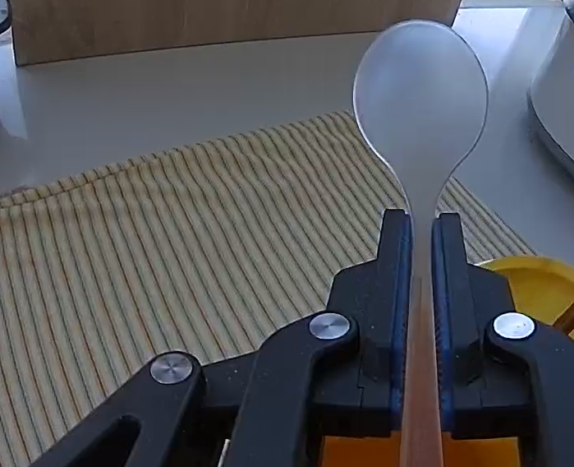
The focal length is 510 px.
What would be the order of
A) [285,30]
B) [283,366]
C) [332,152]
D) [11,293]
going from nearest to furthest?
1. [283,366]
2. [11,293]
3. [332,152]
4. [285,30]

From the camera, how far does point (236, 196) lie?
0.357 m

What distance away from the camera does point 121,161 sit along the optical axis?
1.204 ft

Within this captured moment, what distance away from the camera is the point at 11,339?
261 millimetres

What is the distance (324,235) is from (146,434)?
0.287 m

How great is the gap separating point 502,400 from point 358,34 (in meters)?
0.547

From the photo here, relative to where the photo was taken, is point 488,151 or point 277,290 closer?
point 277,290

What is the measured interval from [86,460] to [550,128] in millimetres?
485

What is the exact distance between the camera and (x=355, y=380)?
7.9 centimetres

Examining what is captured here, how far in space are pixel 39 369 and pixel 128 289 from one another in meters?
0.077

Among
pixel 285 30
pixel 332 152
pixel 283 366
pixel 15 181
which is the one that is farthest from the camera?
pixel 285 30

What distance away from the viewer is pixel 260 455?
6.4 centimetres

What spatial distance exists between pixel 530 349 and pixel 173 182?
309 millimetres

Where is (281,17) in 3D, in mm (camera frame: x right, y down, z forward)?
(-12, -220, 492)

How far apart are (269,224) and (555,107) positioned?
29.9 centimetres

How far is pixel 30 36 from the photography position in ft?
1.261

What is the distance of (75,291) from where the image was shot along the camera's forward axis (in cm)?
29.0

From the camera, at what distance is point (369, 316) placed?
9.1 centimetres

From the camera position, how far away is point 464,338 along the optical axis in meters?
0.080

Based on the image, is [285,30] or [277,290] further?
[285,30]

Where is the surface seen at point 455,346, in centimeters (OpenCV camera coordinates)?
(2.6, 1.9, 7.9)

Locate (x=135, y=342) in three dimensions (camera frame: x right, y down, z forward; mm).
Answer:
(-88, 65, 280)

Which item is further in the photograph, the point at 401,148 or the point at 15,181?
the point at 15,181
